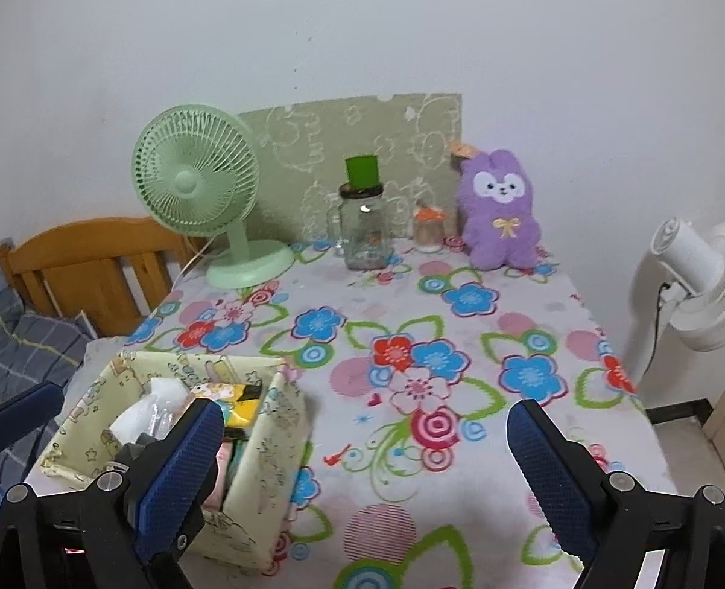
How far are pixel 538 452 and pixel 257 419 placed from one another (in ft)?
0.68

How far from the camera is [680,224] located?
495 millimetres

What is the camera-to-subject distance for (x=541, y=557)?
20.8 cm

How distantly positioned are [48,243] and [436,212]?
108.3 centimetres

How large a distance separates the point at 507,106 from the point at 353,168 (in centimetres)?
31.9

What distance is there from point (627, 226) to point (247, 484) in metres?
0.84

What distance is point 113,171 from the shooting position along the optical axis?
0.72 m

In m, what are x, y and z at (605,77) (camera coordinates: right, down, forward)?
(0.468, -0.422, 0.513)

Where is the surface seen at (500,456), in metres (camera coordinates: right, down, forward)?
(0.126, 0.148, 0.300)

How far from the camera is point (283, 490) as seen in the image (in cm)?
26.1

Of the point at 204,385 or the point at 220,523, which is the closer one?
the point at 220,523

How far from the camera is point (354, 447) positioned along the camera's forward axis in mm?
331

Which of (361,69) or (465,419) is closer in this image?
(465,419)

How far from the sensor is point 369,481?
297 mm

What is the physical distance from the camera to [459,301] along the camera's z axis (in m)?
0.53

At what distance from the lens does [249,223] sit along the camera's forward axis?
768 millimetres

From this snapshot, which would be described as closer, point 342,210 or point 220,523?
point 220,523

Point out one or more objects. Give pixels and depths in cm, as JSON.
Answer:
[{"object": "purple plush rabbit", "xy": [500, 210], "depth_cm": 57.0}, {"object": "floral tablecloth", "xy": [428, 370], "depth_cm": 41.3}]
